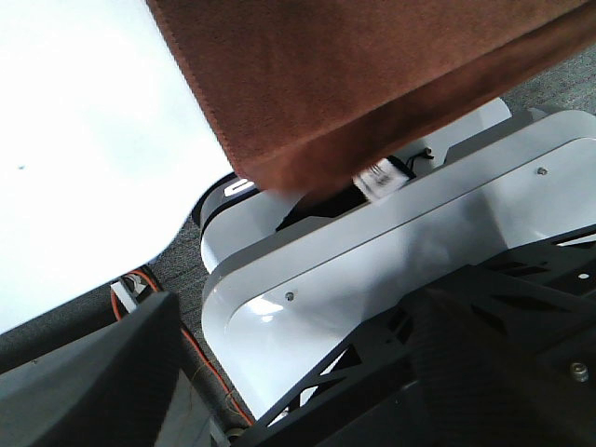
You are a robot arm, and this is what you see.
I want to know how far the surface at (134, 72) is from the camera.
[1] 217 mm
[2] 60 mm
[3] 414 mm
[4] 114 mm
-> [1]
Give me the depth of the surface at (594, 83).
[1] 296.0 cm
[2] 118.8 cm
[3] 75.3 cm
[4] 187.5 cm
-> [2]
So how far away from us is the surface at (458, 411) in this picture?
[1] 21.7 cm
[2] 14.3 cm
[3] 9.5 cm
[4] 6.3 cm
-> [3]
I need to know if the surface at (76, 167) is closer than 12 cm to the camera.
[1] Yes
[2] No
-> [2]
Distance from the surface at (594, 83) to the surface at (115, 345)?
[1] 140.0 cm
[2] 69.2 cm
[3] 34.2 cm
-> [1]
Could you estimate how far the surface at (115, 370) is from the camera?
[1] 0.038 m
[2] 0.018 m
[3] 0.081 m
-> [3]
